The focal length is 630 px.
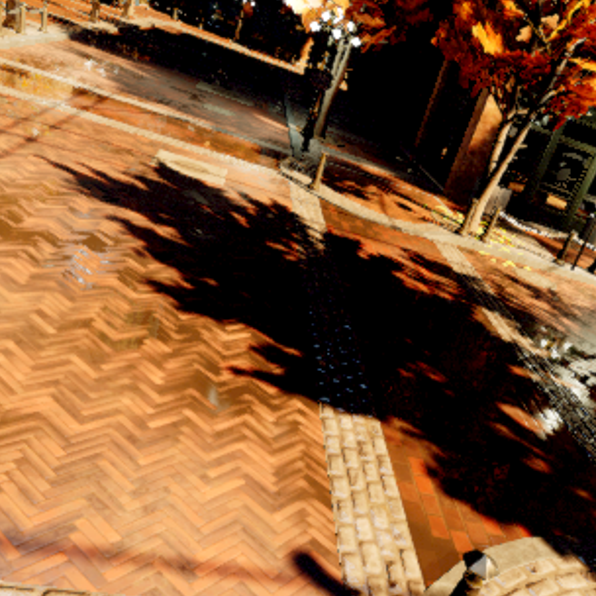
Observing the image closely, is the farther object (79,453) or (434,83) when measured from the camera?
(434,83)

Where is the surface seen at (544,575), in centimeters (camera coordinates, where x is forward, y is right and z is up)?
(446, 191, -215)

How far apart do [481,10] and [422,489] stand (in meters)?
12.9

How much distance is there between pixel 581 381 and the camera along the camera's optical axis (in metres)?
8.54

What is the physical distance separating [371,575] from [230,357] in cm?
286

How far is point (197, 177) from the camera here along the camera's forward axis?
12.3 meters

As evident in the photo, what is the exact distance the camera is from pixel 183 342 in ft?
21.0

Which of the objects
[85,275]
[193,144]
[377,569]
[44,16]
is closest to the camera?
[377,569]

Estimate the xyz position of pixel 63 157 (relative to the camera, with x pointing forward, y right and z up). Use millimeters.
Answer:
(10917, -3675, 2158)

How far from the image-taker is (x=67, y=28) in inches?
1000

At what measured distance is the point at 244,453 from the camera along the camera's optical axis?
4.99 meters

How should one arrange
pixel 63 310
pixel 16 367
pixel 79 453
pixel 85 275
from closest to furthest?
pixel 79 453 < pixel 16 367 < pixel 63 310 < pixel 85 275

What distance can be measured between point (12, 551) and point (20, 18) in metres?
20.2

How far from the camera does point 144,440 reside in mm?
4829

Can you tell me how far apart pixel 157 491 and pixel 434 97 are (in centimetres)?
2045

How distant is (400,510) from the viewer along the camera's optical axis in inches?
189

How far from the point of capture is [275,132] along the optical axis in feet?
65.6

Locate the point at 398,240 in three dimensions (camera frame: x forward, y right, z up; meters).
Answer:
(12.66, 2.09, 1.10)

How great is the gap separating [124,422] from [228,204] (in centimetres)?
683

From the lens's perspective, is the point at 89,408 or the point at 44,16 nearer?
the point at 89,408

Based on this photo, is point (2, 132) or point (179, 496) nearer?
point (179, 496)

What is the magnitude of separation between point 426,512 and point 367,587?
108cm

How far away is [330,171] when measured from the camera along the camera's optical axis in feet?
53.9
